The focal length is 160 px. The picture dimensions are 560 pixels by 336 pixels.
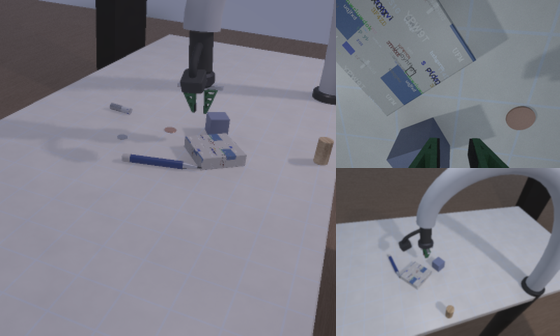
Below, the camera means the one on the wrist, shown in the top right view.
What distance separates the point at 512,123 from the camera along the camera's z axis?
5.97 inches

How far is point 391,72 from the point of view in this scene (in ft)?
0.371

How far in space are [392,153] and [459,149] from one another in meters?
0.070

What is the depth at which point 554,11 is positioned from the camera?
117 mm

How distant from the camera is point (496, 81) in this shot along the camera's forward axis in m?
0.138

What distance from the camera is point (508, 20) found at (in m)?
0.119

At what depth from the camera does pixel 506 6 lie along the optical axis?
0.116 meters

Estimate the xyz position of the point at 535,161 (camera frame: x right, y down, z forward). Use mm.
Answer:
(90, 79, 171)

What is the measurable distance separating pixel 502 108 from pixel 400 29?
0.358 feet

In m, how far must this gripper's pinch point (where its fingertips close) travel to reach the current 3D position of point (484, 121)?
0.070

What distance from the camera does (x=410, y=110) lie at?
153 mm

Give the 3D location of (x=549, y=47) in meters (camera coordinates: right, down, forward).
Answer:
(0.076, -0.028, 0.126)

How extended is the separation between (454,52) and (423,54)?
21mm

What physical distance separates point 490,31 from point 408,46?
62 mm

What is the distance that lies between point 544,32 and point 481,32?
0.045 m

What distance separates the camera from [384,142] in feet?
0.560

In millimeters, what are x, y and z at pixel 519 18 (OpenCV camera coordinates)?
(51, -47, 119)

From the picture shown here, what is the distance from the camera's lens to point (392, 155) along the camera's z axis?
0.129 meters
